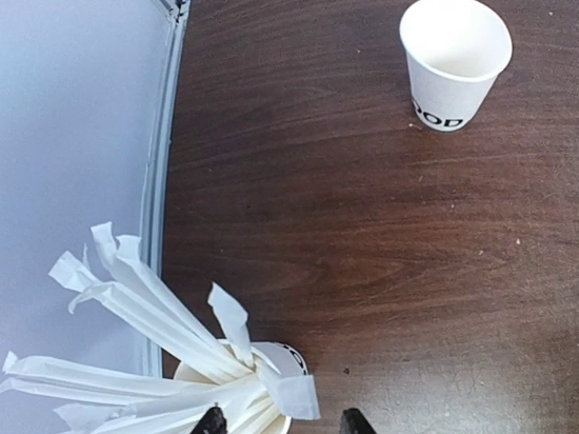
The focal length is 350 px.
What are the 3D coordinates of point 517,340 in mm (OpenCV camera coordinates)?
(206, 107, 259)

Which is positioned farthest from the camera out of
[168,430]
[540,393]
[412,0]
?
[412,0]

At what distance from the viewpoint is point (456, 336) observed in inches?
10.89

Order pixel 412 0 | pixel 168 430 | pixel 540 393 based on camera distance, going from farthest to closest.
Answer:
1. pixel 412 0
2. pixel 540 393
3. pixel 168 430

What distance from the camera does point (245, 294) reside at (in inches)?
13.31

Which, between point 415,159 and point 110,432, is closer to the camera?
point 110,432

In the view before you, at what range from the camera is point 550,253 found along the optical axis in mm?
268

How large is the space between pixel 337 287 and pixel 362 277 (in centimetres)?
2.5

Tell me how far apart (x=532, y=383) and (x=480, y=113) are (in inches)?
10.42

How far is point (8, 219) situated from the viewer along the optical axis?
23.5 cm

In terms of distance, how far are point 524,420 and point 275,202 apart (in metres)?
0.32

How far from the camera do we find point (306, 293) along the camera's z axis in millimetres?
322

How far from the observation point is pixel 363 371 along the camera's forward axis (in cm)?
29.2

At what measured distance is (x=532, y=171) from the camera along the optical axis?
0.29 meters

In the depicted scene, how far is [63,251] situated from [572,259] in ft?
1.59

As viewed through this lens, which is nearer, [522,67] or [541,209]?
[541,209]

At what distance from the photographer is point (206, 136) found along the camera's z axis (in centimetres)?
39.5

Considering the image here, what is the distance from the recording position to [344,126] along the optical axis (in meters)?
0.35

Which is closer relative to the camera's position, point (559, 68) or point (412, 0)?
point (559, 68)

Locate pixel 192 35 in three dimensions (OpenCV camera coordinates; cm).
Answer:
(-13.6, -26.0, 44.8)

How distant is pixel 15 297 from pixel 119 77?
0.29 meters

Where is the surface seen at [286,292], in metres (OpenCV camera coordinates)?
(-0.002, 0.071, 0.328)

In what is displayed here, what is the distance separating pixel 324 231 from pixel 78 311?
0.26 meters
